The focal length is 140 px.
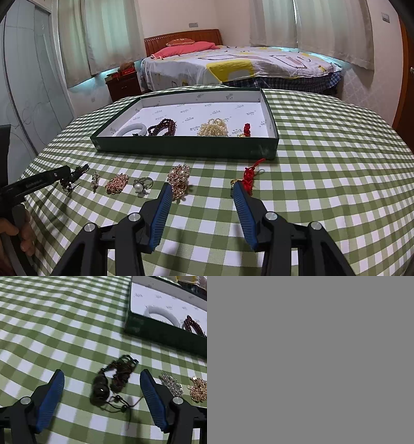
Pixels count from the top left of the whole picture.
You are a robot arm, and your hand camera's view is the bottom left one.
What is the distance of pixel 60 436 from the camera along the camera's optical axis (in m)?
0.107

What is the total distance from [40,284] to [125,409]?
265 millimetres

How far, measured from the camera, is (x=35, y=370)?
137 mm

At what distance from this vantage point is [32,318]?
0.179 metres

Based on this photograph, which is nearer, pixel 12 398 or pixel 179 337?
pixel 12 398

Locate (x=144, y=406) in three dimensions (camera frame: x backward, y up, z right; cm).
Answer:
(-13.8, -4.8, 4.1)

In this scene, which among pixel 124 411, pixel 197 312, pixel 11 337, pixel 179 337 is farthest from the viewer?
pixel 197 312

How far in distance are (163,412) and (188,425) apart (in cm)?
1.8

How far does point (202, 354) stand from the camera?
198mm

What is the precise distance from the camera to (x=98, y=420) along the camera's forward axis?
0.122m

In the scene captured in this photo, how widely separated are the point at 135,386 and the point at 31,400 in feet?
0.349

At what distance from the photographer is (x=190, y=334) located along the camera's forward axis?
0.566ft

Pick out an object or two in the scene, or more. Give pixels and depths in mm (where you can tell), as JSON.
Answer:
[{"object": "black cord necklace", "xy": [114, 381]}, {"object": "dark green jewelry box", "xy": [185, 339], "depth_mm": 182}, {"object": "gold brooch", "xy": [199, 391], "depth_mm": 152}, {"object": "green-and-white checked cloth", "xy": [20, 325], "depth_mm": 167}, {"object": "silver brooch", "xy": [171, 385]}]

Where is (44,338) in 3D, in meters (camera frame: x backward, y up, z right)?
(-0.164, 0.024, -0.072)

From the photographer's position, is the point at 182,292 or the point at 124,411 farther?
the point at 182,292

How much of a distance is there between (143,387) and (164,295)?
0.290m

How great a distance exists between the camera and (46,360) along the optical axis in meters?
0.147

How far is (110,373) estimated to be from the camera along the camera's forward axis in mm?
154
